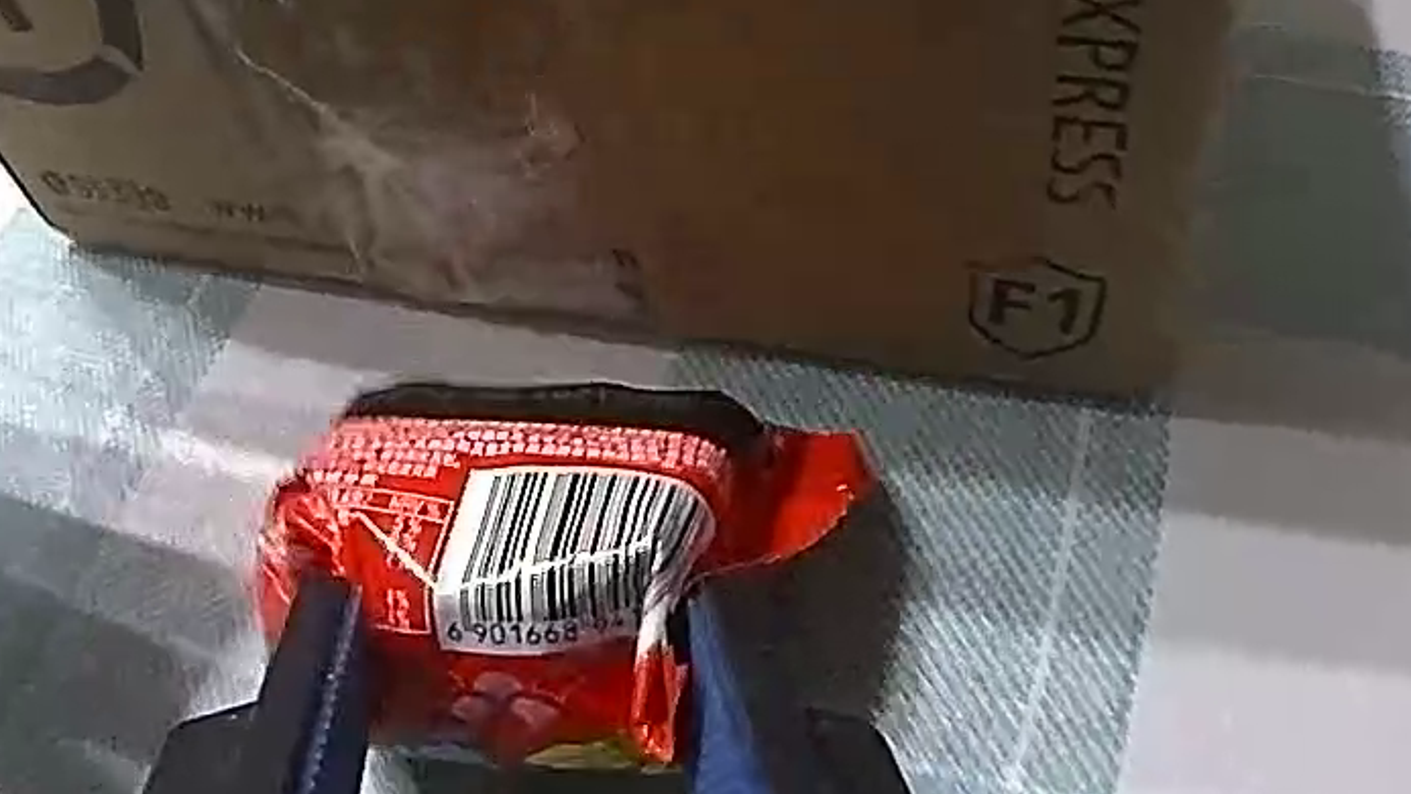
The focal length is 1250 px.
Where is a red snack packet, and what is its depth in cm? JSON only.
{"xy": [522, 544], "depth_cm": 12.1}
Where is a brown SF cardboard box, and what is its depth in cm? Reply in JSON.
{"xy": [760, 11], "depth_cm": 12.1}
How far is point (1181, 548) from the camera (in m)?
0.138
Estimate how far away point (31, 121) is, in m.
0.192
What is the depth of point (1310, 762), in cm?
11.6
